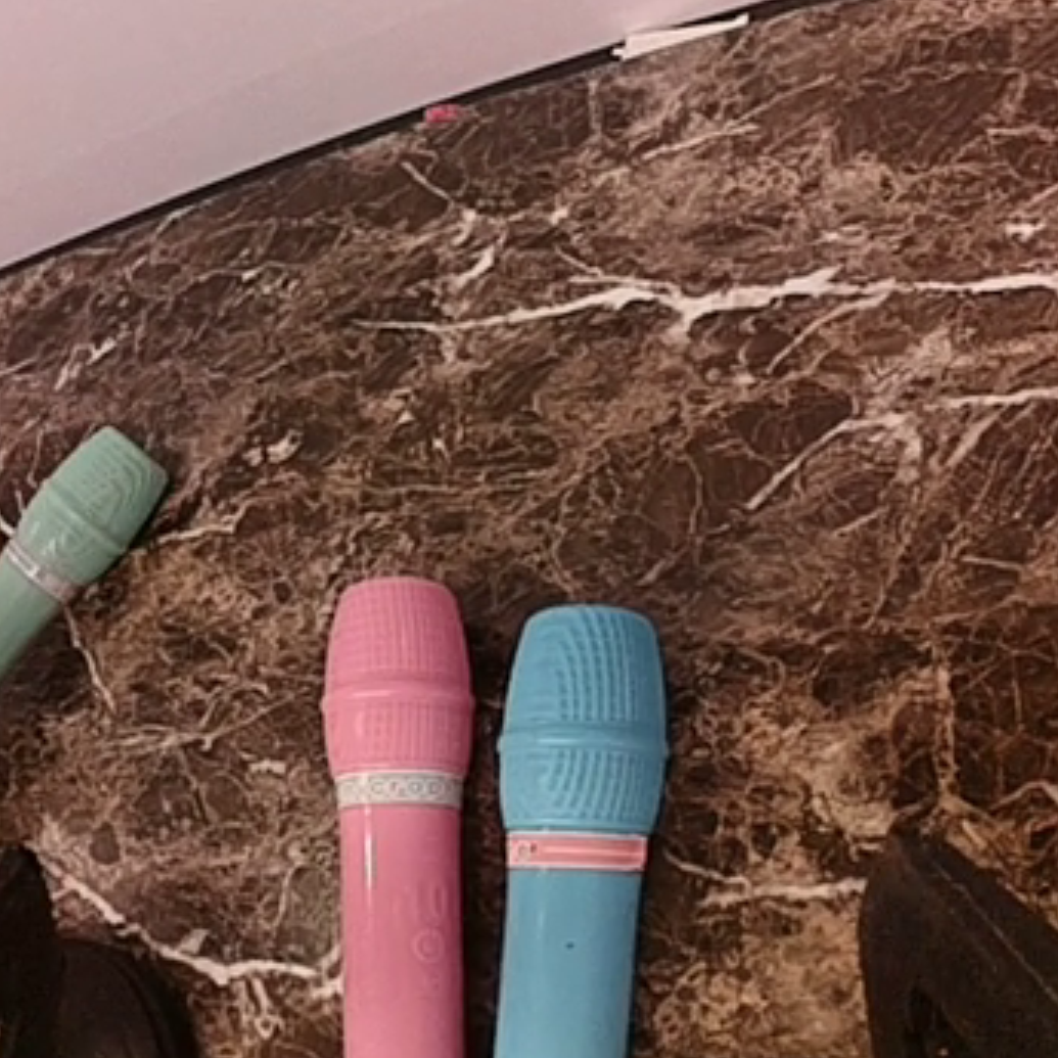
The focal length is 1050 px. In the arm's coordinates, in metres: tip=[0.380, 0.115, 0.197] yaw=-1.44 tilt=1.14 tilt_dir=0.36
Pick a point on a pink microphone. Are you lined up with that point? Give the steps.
Pink microphone: at (397, 667)
Where the gripper would land, going straight down: (797, 978)
Gap right in the image: about -0.095 m
Gap up in the image: about 0.093 m
Image right, in the arm's axes = (cos(yaw), sin(yaw)) = (cos(-1.44), sin(-1.44)) = (0.130, -0.991)
Image up, in the arm's axes = (-sin(yaw), cos(yaw)) = (0.991, 0.130)
Move = gap right * image right + gap up * image up = -0.095 * (0.130, -0.991) + 0.093 * (0.991, 0.130) = (0.080, 0.106) m
New position = tip + move = (0.380, 0.115) + (0.080, 0.106) = (0.460, 0.221) m
Length of the move = sqrt(0.080^2 + 0.106^2) = 0.133 m
Lined up (within 0.02 m)? 0.133 >= 0.02, so no
